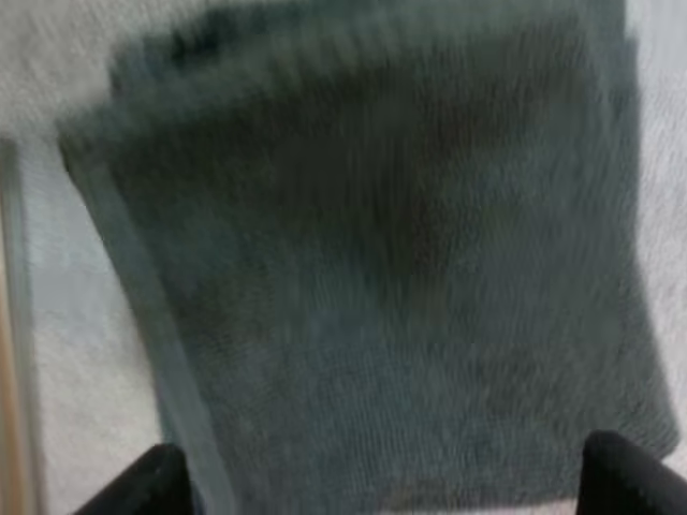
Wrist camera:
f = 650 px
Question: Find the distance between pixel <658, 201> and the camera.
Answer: 23.6 cm

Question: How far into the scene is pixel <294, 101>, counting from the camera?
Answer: 18.7 cm

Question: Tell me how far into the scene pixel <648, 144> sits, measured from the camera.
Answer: 22.8 cm

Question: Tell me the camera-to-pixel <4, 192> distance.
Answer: 22.3 cm

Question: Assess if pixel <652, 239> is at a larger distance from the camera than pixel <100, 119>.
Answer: Yes

